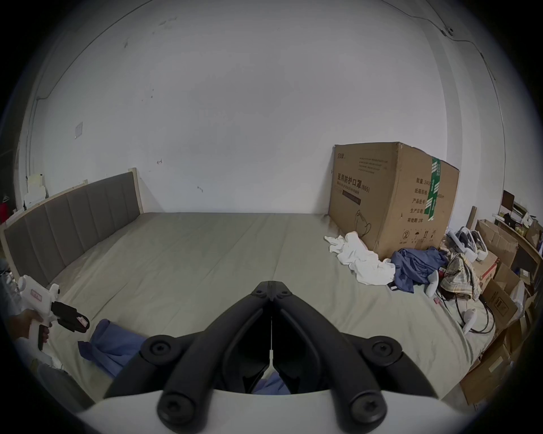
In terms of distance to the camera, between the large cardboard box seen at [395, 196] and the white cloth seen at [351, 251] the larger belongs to the white cloth.
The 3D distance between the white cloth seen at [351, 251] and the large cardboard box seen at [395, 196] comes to 29 cm.
